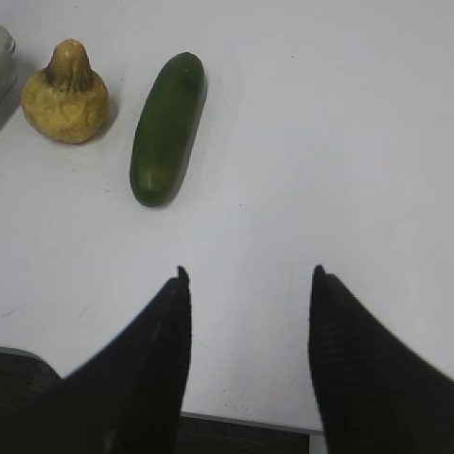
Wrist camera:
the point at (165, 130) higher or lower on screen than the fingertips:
higher
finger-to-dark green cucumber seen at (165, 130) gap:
298 mm
